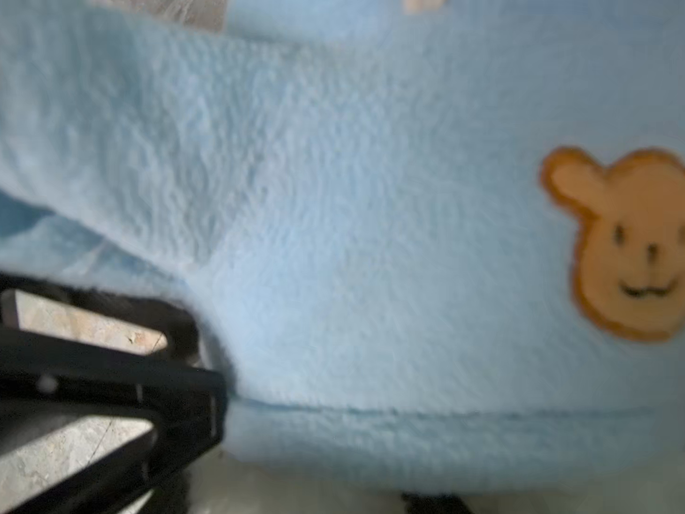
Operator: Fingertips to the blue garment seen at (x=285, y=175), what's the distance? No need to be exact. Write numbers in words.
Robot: Eight centimetres
